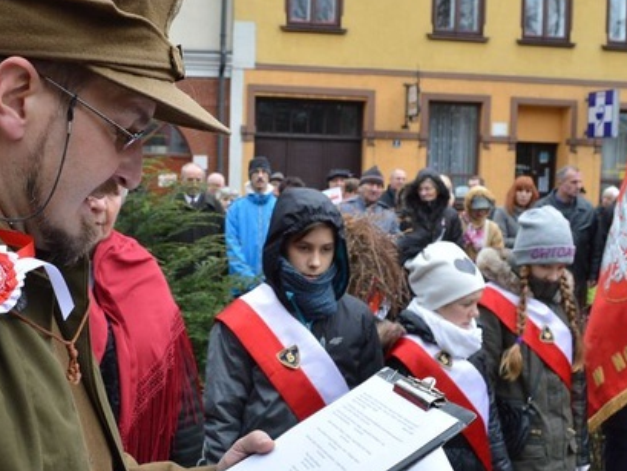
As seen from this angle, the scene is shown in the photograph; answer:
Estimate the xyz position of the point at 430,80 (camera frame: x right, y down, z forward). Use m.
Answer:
(2.45, -3.28, 18.48)

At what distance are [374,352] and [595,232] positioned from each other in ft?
20.0

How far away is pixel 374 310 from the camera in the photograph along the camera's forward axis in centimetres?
552

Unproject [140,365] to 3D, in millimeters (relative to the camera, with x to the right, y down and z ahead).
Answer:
(-660, 497, 3232)

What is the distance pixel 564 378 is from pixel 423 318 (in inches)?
30.1

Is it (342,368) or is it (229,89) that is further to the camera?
(229,89)

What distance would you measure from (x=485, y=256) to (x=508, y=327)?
441mm

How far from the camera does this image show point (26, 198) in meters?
1.28

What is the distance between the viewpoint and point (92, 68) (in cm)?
129

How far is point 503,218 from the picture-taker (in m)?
10.1

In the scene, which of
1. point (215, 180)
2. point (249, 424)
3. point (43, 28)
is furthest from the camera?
point (215, 180)

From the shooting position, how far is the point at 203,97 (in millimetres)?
16872

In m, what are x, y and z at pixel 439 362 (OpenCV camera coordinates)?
(0.52, 0.53, 3.61)

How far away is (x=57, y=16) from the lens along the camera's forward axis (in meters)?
1.26

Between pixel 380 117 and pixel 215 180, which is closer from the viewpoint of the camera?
pixel 215 180

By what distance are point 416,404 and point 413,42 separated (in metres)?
17.1

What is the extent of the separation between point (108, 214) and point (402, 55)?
16.2 metres

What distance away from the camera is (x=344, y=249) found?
12.2 ft

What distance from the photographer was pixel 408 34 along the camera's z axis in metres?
18.3

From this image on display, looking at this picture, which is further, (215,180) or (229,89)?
(229,89)

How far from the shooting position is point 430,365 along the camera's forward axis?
359 centimetres

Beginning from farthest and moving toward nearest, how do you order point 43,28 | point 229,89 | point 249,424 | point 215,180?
point 229,89, point 215,180, point 249,424, point 43,28

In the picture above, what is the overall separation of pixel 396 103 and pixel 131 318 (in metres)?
15.6
